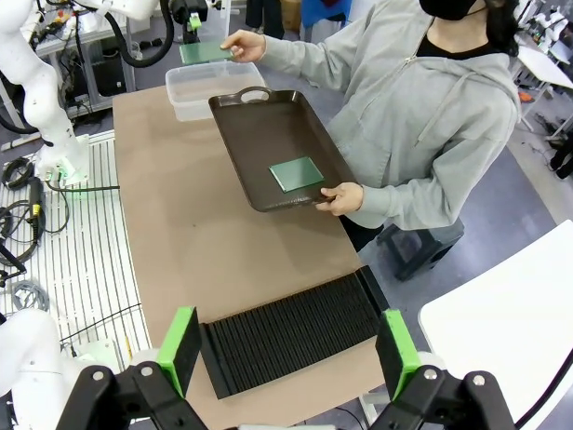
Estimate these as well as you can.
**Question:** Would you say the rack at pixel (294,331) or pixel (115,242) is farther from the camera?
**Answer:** pixel (115,242)

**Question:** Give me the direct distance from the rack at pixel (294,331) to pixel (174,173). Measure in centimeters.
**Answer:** 57.4 centimeters

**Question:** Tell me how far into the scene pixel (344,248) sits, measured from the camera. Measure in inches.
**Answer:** 36.6 inches

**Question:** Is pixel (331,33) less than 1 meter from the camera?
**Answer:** no

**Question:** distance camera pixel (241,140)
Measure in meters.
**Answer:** 0.817 meters

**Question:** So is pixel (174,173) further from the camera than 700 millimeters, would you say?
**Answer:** yes

